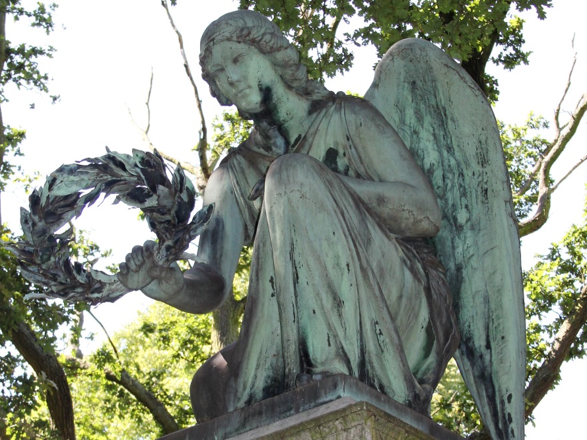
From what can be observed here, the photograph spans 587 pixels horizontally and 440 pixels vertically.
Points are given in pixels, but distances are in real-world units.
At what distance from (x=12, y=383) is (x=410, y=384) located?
8.57 m

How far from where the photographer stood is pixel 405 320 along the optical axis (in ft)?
11.1

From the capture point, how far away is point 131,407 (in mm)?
16161

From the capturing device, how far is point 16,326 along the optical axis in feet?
35.4

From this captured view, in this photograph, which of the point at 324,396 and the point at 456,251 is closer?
the point at 324,396

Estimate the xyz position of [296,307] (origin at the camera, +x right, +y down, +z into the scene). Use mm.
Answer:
(8, 282, 3082)

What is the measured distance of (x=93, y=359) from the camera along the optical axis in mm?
13278

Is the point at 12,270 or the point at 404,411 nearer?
the point at 404,411

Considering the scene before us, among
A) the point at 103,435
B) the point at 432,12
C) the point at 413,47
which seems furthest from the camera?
the point at 103,435

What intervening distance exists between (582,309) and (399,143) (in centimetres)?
899

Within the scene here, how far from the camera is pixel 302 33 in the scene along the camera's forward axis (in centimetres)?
927

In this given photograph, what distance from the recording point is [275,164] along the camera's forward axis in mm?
3188

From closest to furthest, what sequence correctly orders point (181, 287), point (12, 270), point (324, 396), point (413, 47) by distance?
point (324, 396) → point (181, 287) → point (413, 47) → point (12, 270)

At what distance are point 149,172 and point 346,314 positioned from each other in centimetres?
78

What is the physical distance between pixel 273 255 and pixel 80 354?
11.9 metres

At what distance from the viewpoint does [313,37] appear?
908 centimetres

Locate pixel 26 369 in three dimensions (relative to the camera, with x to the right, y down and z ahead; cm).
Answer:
(-309, 173, 1113)

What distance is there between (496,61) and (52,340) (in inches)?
244

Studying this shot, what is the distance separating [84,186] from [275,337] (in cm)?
80

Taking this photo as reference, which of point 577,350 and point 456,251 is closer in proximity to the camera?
point 456,251

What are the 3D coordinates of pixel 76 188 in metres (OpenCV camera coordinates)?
(-0.69, -0.10, 3.04)

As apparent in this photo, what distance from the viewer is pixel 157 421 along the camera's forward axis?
12802 mm

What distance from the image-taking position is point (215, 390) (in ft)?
10.8
